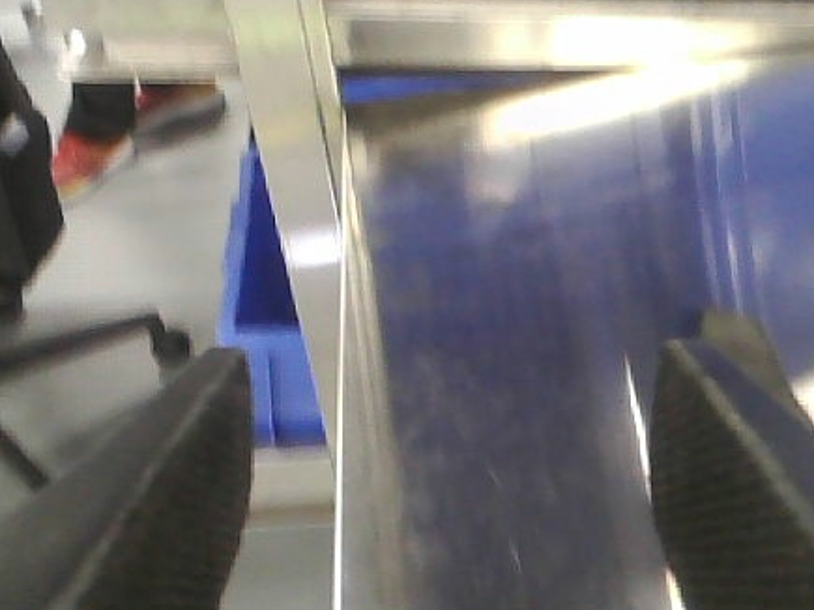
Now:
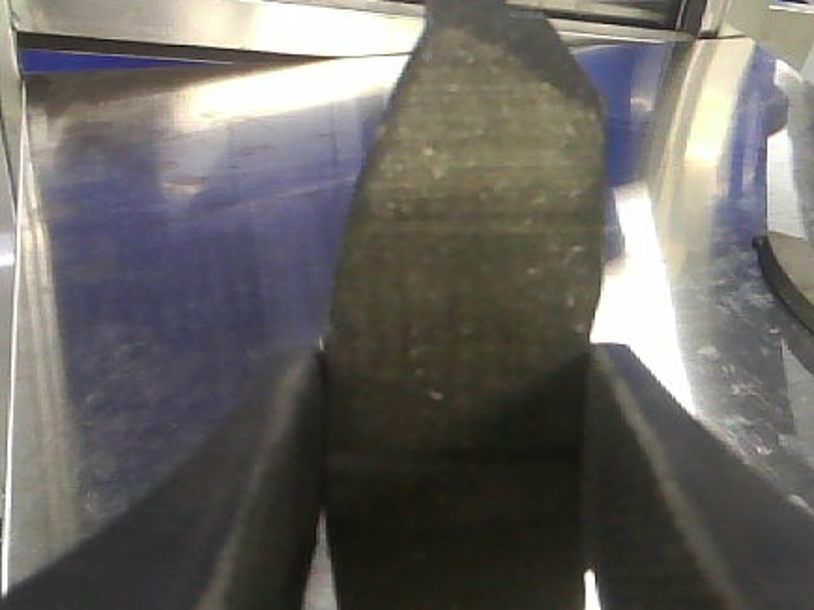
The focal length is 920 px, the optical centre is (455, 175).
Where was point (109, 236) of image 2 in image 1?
[423, 264]
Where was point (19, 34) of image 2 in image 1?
[339, 68]
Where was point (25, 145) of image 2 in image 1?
[346, 171]
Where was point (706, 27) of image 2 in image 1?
out of view
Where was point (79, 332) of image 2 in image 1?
[398, 362]
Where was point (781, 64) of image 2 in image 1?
out of view
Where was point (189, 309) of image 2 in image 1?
[500, 343]
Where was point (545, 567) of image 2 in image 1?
out of view
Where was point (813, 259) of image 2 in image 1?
out of view
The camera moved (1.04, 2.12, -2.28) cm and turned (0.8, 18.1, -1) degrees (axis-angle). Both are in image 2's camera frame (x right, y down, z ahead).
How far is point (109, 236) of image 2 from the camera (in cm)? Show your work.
Match in image 1: (423, 264)
Lens distortion: small
Without the rotation = (423, 264) rotated by (-0.8, -18.1, 1) degrees = (116, 280)
Shift in y = 280 - 236 = 44 px
Pixels from centre = 280 - 175 = 105 px
Depth = (focal length * move down - pixels from centre * move ahead) / shift = (920 * 2.12 - 105 * (-2.28)) / 44 = (1950.4 - (-239.4)) / 44 = 2189.8 / 44 = 49.8 cm
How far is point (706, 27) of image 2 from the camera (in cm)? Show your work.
Match in image 1: out of view, so can't triangulate
Estimated depth ~ 83.7 cm
